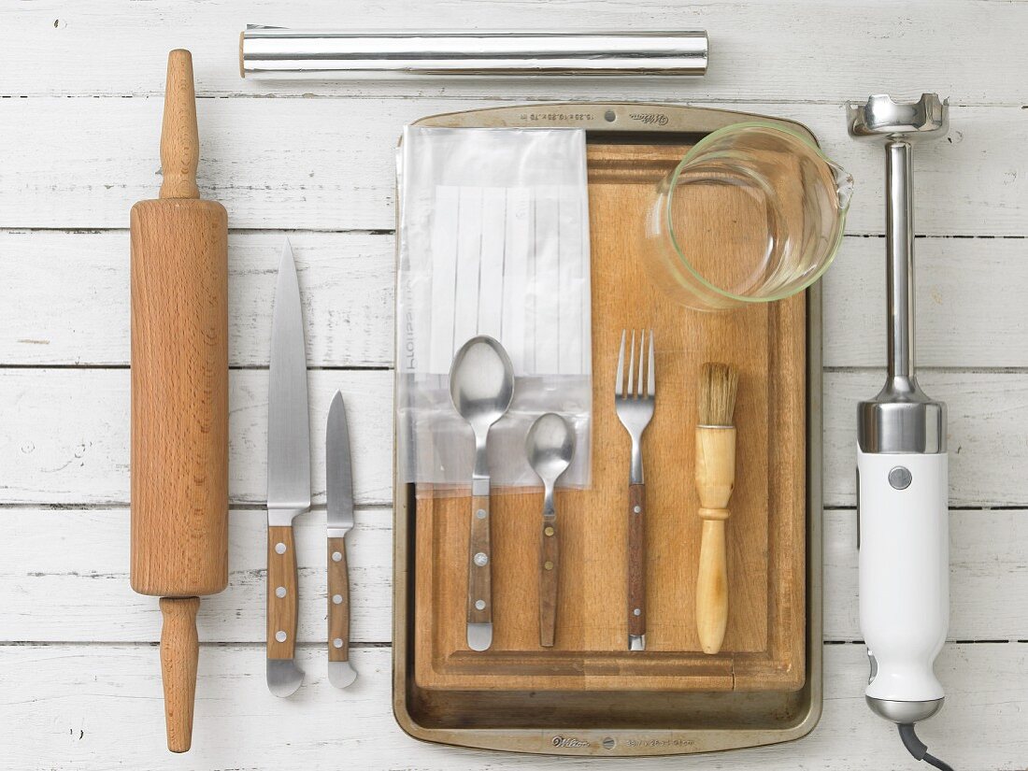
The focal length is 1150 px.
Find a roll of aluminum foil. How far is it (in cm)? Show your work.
Pixel: (465, 54)
Edge pixels: (239, 54), (705, 54)
Apparent span = 705 - 239 = 466 px
Real span ~ 29.8 cm
Depth = focal length * real span / apparent span = 1150 * 29.8 / 466 = 73.5 cm
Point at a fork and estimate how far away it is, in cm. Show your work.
Pixel: (635, 425)
Edge pixels: (633, 330), (638, 648)
Apparent span = sqrt((638 - 633)**2 + (648 - 330)**2) = 318 px
Real span ~ 20.0 cm
Depth = focal length * real span / apparent span = 1150 * 20.0 / 318 = 72.3 cm
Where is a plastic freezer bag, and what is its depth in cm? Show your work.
Pixel: (492, 287)
Edge pixels: (492, 481), (495, 130)
Apparent span = sqrt((495 - 492)**2 + (481 - 130)**2) = 351 px
Real span ~ 22.4 cm
Depth = focal length * real span / apparent span = 1150 * 22.4 / 351 = 73.4 cm
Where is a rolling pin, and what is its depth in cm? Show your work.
Pixel: (177, 399)
Edge pixels: (177, 749), (182, 54)
Apparent span = sqrt((182 - 177)**2 + (749 - 54)**2) = 695 px
Real span ~ 43.4 cm
Depth = focal length * real span / apparent span = 1150 * 43.4 / 695 = 71.8 cm
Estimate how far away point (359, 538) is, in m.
0.747
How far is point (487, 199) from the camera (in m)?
0.731
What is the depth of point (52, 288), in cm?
74.8
